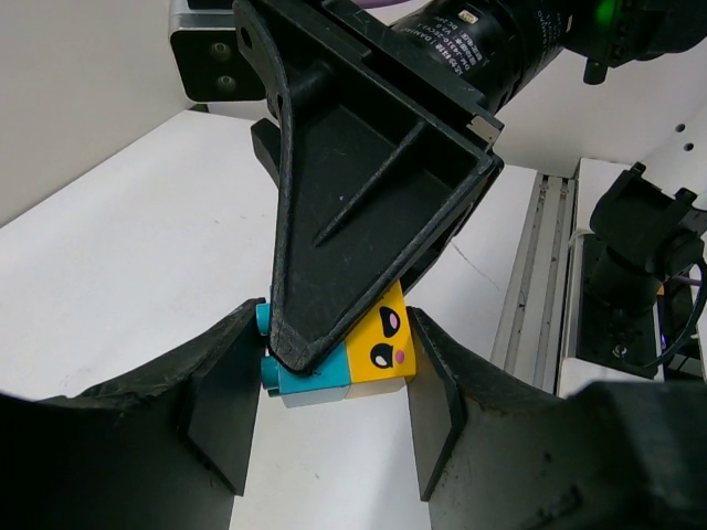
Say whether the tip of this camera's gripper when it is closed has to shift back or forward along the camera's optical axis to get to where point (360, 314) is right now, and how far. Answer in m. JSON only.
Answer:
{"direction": "back", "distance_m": 0.033}

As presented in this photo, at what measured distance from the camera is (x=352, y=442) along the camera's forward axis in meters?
0.378

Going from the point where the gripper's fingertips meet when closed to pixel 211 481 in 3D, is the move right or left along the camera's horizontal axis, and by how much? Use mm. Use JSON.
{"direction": "left", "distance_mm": 24}

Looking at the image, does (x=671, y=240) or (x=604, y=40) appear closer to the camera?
(x=604, y=40)

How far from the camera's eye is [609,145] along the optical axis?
25.95 inches

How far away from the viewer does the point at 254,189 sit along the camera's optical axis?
0.669m

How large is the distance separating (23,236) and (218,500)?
677 millimetres

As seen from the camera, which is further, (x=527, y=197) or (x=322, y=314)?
(x=527, y=197)

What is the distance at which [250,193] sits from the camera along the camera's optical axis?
2.172 ft

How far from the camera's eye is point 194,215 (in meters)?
0.625

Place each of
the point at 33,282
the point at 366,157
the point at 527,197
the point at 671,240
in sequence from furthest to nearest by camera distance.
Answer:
the point at 527,197
the point at 33,282
the point at 671,240
the point at 366,157

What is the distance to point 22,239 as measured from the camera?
602mm

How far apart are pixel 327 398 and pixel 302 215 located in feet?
0.175

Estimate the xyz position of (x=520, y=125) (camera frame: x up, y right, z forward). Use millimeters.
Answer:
(231, 269, 694)

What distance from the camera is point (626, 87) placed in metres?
0.599

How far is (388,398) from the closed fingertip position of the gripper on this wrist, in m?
0.281

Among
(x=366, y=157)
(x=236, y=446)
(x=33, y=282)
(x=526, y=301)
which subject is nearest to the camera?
(x=236, y=446)

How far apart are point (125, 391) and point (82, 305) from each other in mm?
516

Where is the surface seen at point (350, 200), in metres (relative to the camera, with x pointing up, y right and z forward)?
(0.020, -0.001, 0.126)

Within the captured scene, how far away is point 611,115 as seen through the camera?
2.069 ft

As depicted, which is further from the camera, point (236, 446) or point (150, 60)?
point (150, 60)

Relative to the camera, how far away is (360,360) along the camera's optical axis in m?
0.120

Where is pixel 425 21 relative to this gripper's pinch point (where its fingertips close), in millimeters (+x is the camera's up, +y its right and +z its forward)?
(110, 33, 13)

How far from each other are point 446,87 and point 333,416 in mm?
328

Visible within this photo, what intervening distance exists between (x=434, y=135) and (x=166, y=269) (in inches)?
19.48

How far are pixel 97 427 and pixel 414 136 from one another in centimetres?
10.7

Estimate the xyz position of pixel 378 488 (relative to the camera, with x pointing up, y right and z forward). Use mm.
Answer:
(-178, 20, 350)
